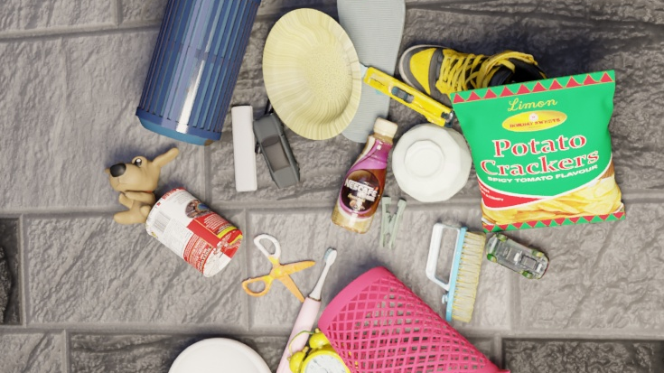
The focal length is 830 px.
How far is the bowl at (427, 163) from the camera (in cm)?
117.5
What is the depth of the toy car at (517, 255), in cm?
115.8
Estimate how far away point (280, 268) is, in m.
1.254
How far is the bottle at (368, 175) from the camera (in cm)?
119.7
